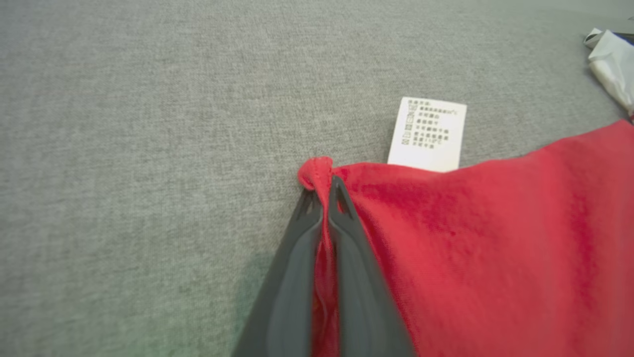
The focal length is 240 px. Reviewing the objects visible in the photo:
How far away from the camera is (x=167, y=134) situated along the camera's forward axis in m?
0.096

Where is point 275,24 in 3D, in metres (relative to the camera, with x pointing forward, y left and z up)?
(0.134, 0.023, 0.082)

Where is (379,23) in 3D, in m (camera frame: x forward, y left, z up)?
(0.150, -0.040, 0.092)

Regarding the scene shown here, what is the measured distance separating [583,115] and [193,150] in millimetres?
219

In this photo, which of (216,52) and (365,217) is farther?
(216,52)

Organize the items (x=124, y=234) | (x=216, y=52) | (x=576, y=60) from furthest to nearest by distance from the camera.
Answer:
(x=576, y=60), (x=216, y=52), (x=124, y=234)

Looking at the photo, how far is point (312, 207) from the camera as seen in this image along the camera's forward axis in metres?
0.084

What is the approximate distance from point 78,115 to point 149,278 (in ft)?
0.244

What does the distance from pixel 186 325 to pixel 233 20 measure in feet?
0.469

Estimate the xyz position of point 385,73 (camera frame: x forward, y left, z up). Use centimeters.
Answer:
(12.9, -3.7, 5.2)

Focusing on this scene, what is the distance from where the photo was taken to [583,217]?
100 millimetres

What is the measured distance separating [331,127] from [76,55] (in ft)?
0.408

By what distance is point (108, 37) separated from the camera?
4.51 inches

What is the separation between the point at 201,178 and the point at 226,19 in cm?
9.5

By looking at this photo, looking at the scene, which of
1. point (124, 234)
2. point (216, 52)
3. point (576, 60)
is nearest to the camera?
point (124, 234)

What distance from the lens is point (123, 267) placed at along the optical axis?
7.5 cm

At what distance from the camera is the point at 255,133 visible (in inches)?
3.99

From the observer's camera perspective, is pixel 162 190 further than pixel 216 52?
No

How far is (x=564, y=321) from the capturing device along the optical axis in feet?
0.279

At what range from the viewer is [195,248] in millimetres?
80

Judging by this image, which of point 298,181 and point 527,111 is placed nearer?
point 298,181

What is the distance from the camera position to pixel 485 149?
0.116 m
